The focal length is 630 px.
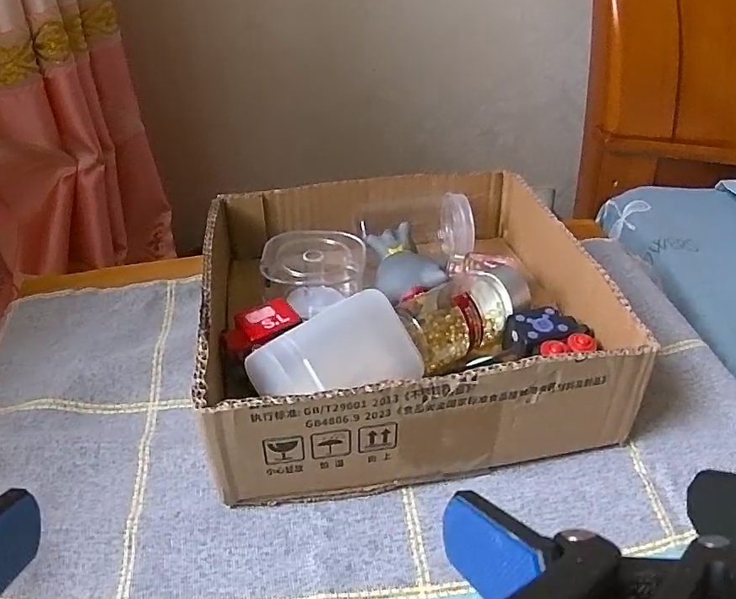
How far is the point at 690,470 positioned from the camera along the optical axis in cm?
35.2

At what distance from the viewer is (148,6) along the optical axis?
0.877m

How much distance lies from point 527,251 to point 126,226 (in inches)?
22.85

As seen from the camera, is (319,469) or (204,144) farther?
(204,144)

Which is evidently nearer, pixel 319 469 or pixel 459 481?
pixel 319 469

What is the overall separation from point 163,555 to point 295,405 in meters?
0.112

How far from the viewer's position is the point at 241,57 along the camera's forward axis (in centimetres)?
94.5

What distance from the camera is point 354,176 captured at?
3.557 ft

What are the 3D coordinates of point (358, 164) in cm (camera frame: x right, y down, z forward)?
(-1.2, -23.2, 107.2)

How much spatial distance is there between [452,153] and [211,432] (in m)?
0.874

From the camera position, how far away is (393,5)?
92.3cm

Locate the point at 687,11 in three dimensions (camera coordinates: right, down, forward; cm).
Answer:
(49.3, -42.4, 77.9)

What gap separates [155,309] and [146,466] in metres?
0.160

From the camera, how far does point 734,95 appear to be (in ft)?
2.733

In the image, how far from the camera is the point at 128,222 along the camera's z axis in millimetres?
839

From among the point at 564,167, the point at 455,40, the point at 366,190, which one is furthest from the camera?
the point at 564,167

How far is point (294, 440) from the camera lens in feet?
1.004

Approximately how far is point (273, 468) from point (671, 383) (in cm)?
29.0

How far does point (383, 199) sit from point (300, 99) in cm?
55.2

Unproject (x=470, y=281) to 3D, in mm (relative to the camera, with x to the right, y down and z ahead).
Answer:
(68, -12, 411)

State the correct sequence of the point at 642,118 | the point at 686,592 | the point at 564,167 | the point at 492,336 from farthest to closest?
the point at 564,167 > the point at 642,118 > the point at 492,336 > the point at 686,592

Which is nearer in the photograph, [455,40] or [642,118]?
[642,118]

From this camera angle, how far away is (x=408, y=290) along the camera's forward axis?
0.420 meters
